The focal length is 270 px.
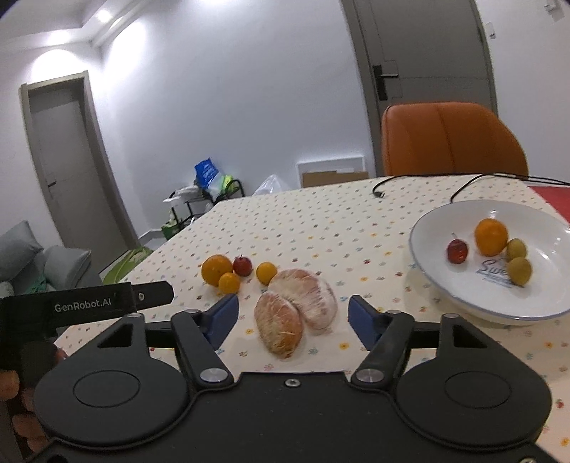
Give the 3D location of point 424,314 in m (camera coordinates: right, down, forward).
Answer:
(0.112, 0.067, 0.200)

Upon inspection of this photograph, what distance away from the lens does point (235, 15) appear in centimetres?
137.0

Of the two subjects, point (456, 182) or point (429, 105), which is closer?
point (456, 182)

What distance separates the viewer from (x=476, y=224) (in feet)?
0.87

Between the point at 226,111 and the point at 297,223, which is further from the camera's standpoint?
the point at 226,111

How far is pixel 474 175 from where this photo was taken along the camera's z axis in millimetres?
444

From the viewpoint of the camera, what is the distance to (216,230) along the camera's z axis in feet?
1.57

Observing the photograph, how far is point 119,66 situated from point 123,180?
1.21 metres

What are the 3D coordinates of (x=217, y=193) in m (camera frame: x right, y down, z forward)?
(-0.559, -0.311, 1.885)

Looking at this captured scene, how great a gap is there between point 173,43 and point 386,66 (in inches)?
64.83

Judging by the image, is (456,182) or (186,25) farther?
(186,25)

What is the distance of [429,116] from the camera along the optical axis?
1.953 feet

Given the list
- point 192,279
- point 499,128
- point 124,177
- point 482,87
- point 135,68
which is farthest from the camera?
point 124,177

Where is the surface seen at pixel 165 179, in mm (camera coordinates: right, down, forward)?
(-1190, -523, 2232)

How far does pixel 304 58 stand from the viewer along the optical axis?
1436mm

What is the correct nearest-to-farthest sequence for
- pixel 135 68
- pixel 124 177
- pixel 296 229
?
1. pixel 296 229
2. pixel 135 68
3. pixel 124 177

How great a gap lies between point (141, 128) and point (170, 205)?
2.837ft

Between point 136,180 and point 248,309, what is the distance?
270.3cm

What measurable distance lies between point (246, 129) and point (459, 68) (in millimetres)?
1519

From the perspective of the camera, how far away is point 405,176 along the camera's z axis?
1.664 ft

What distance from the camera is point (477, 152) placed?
0.58 meters

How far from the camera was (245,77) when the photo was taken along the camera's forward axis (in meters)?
1.60

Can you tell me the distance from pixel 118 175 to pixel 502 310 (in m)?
2.98
